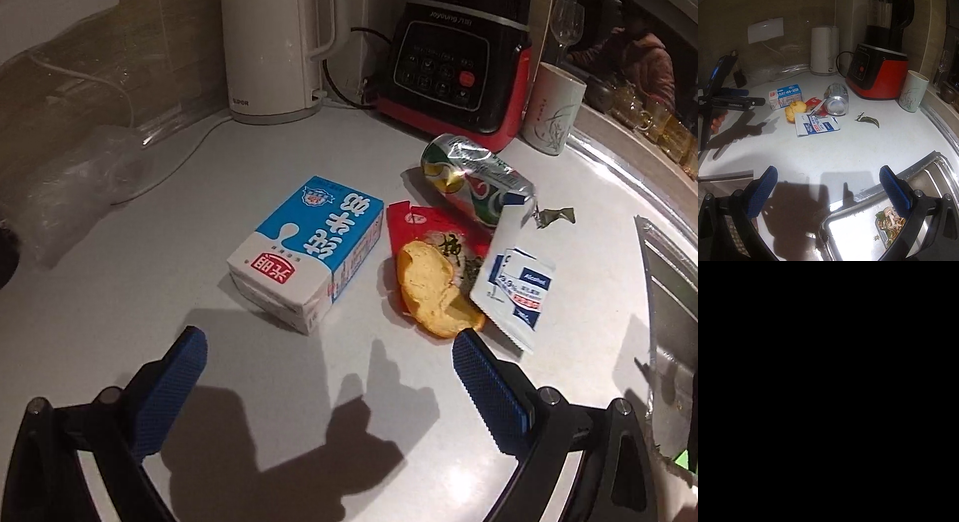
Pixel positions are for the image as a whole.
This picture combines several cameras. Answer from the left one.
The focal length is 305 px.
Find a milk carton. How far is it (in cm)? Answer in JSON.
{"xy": [308, 252], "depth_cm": 19.1}
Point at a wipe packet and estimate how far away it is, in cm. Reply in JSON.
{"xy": [516, 287], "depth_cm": 21.7}
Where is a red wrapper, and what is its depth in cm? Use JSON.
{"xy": [414, 225], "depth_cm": 25.7}
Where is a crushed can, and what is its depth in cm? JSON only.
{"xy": [476, 181], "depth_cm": 23.8}
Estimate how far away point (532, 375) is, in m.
0.171
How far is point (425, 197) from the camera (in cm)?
29.6
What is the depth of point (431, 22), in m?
0.283
